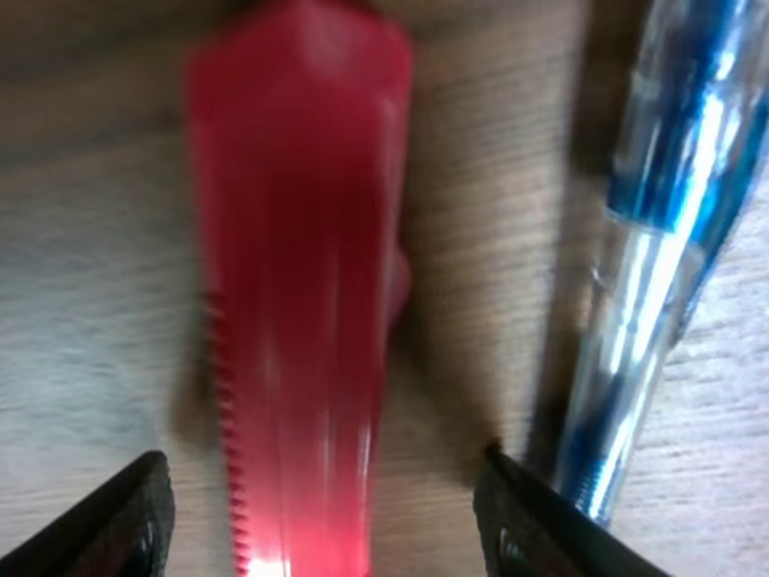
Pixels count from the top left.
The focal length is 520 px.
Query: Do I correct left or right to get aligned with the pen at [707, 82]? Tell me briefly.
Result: Easy: right.
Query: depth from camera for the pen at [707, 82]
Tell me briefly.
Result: I'd estimate 5.3cm.
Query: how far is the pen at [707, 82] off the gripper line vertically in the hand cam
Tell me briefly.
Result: Offset is 6.8cm up.
